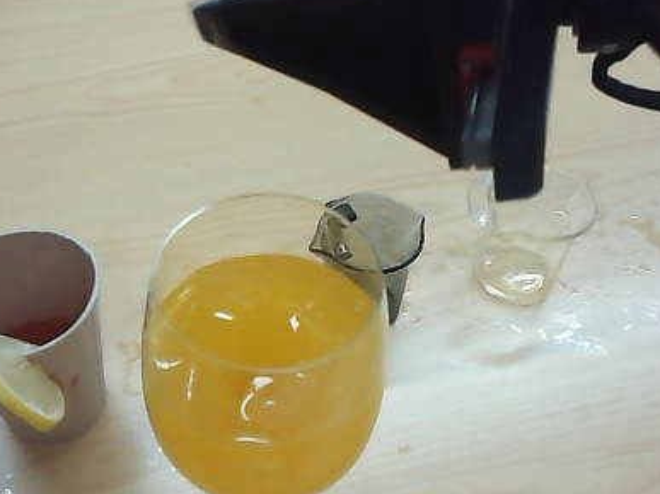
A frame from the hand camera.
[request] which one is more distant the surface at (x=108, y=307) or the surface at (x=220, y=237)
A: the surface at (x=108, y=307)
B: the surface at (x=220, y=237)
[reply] A
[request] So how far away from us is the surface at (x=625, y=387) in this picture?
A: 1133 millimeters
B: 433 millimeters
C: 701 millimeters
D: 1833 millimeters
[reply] B
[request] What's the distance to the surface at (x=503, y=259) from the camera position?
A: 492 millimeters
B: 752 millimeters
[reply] A
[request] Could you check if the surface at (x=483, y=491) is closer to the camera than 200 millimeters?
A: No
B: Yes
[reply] A
